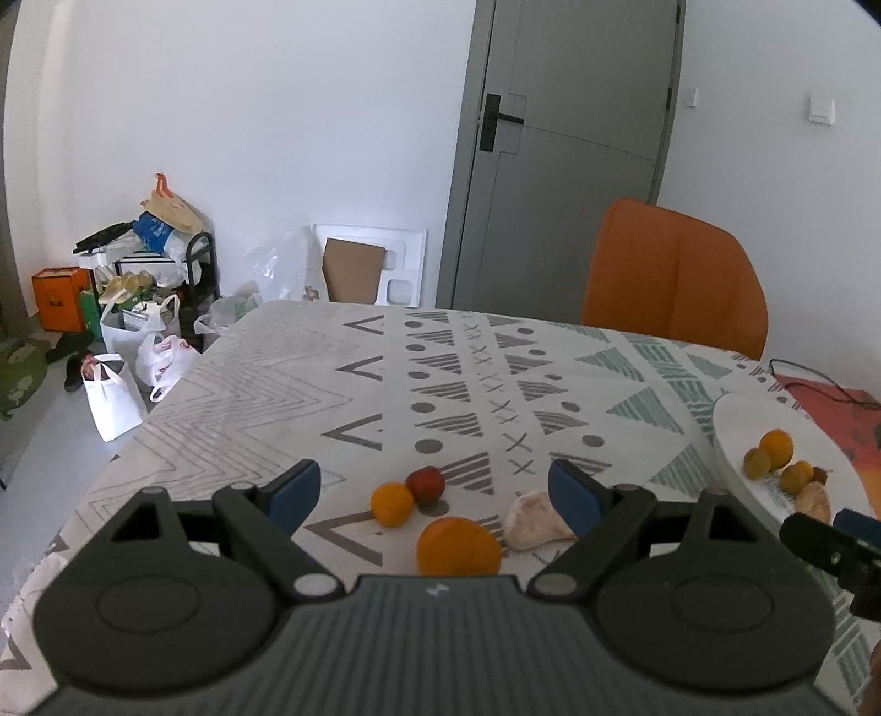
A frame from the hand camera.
Can the hand, opened 10 millimeters, get around the small orange fruit near (392, 503)?
No
between the small orange fruit near (392, 503) and the plate near (741, 418) which is further from camera
Answer in a sentence.
The plate is the more distant one.
how far is it the patterned cloth near (378, 394) to the small orange fruit near (392, 503)
I need it in millimeters. A rough figure will do. Tell me briefly.
About 122 millimeters apart.
In this picture, how far from the camera is the patterned cloth (millimeters)? A rough figure will do. Answer in a sentence.
It's about 325 millimeters away.
